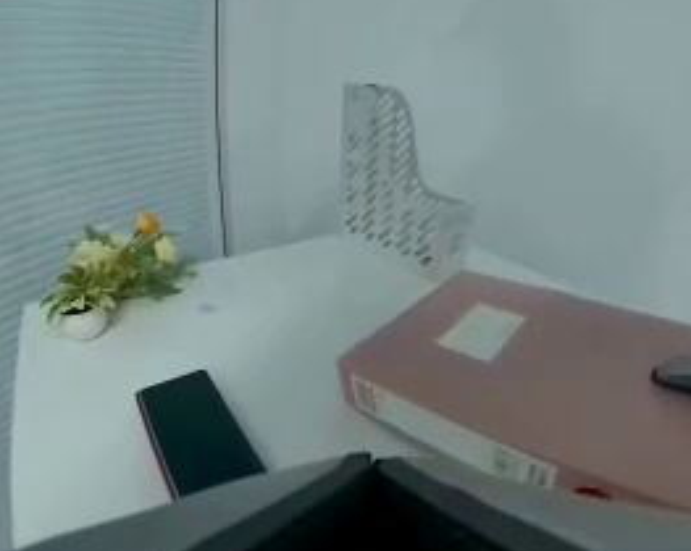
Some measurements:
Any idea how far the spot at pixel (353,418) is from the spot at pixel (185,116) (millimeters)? 808 mm
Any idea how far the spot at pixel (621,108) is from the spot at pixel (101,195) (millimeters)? 1146 mm
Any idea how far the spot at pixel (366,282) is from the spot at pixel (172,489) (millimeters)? 431 mm
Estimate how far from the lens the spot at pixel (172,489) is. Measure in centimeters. 27.9 cm
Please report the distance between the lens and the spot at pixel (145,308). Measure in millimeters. 540 mm
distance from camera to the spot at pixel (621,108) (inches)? 29.2 in
